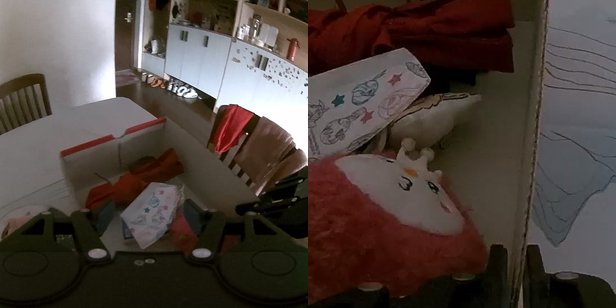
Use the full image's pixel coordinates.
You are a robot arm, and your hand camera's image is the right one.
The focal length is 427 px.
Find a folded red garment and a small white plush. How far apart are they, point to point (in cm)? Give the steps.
Folded red garment: at (403, 31), depth ~ 24.3 cm
Small white plush: at (440, 115), depth ~ 22.3 cm
Difference across the image ~ 6.0 cm
Depth difference = 24.3 - 22.3 = 2.0 cm
Distance = sqrt(difference across the image**2 + depth difference**2) = sqrt(6.0**2 + 2.0**2) = 6.3 cm
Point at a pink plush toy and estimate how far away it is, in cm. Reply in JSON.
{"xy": [369, 223], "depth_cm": 14.9}
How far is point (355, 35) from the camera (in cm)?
24.3
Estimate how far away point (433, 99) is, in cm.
22.7
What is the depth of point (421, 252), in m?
0.155
